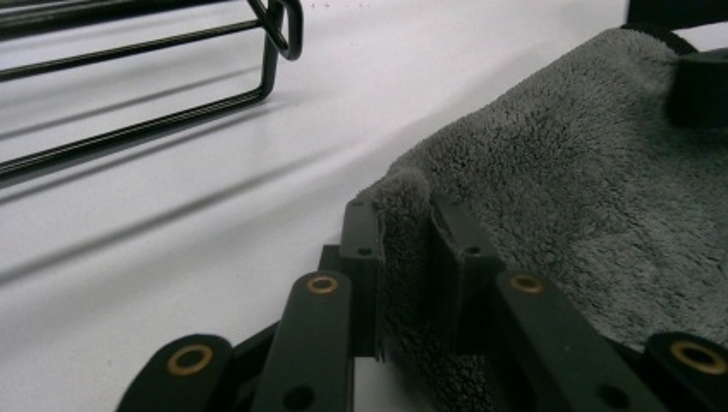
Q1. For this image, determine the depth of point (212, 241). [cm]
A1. ~10.3 cm

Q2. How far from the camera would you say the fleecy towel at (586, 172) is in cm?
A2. ~10.5 cm

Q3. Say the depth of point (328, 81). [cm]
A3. ~13.7 cm

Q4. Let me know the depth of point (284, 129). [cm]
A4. ~12.3 cm

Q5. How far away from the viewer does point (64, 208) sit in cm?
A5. ~9.6 cm

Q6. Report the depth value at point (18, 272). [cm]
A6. ~8.8 cm

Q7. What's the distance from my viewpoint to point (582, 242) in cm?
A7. ~9.8 cm

